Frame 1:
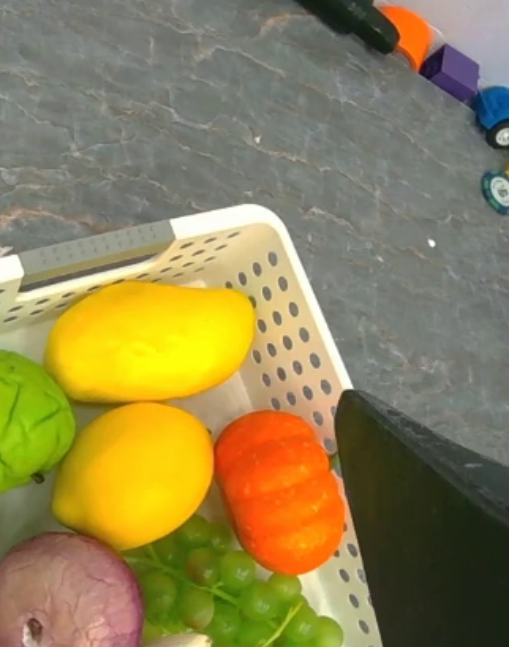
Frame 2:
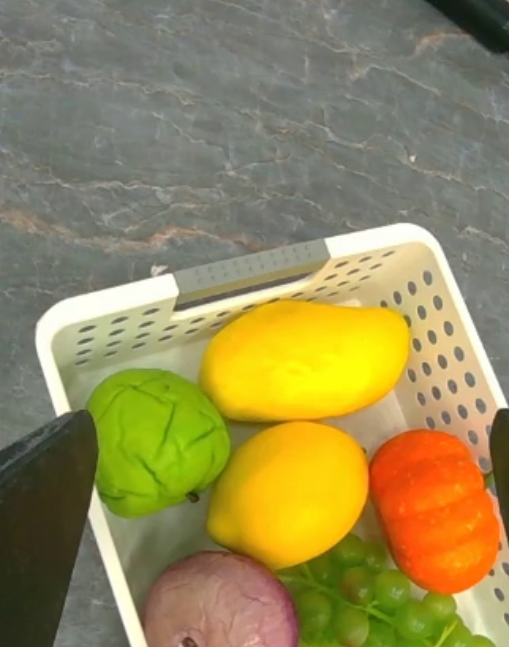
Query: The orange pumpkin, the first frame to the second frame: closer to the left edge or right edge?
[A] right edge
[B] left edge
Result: A
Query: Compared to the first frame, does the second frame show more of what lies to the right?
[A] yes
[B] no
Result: B
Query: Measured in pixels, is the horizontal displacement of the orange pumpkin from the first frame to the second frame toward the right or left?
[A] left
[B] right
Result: B
